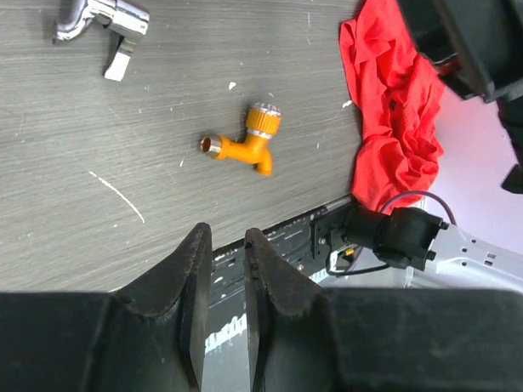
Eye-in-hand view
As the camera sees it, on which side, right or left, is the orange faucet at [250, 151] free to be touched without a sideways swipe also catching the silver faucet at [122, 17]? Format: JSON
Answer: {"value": "right"}
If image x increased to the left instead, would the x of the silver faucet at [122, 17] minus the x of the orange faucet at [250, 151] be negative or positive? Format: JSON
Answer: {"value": "positive"}
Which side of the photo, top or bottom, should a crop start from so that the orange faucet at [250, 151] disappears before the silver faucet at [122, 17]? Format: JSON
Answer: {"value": "bottom"}
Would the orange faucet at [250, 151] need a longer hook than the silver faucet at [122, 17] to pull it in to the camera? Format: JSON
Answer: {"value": "yes"}
